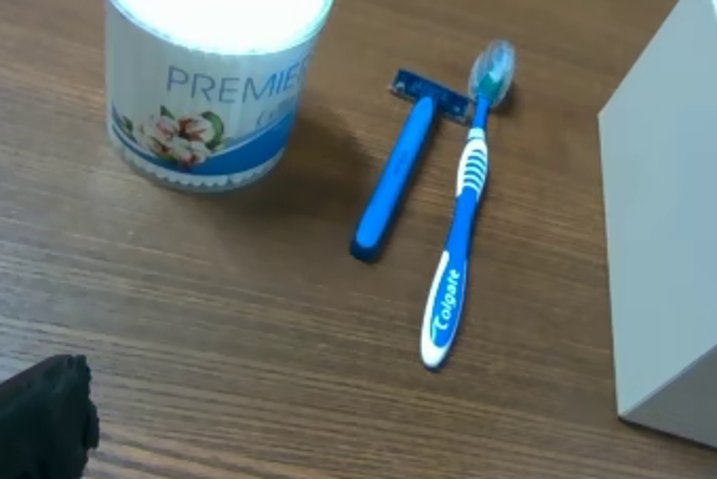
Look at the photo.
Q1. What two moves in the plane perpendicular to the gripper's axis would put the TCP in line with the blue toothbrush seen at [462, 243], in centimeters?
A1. 1.6 cm to the right; 8.9 cm down.

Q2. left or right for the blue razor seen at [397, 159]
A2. Left.

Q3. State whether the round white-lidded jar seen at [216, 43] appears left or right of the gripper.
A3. Left.

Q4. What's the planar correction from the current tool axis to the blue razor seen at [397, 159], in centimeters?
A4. 1.2 cm to the left; 6.6 cm down.

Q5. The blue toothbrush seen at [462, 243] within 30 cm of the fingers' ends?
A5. Yes.

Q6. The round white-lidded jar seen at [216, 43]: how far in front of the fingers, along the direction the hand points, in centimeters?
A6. 14.3 cm.

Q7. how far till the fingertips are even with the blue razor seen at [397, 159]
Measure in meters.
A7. 0.200 m.

